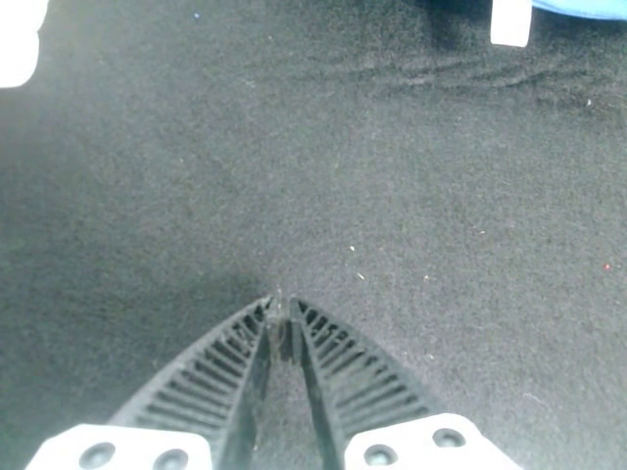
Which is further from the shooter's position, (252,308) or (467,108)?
(467,108)

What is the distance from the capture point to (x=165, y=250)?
15.0 centimetres

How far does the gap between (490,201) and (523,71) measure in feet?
0.190

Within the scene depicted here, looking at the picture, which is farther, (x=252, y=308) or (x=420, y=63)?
(x=420, y=63)

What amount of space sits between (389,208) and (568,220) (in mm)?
72

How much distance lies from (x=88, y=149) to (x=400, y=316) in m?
0.122

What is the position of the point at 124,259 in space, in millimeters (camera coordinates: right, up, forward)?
(-61, -11, 148)

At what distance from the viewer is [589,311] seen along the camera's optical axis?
0.549 ft

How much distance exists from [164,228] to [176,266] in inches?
0.55

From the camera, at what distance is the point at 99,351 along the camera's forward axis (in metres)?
0.141

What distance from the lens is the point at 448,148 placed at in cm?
17.3

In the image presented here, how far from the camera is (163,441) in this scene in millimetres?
74

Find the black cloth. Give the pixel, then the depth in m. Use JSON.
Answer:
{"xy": [323, 156], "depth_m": 0.165}

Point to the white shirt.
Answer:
(17,39)

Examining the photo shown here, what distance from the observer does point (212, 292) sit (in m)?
0.149

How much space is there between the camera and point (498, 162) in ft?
0.573

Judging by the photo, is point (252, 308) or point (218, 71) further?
point (218, 71)

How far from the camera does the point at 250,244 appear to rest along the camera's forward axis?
15.4cm

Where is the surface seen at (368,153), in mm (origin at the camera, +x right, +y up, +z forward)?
(23, 28, 168)
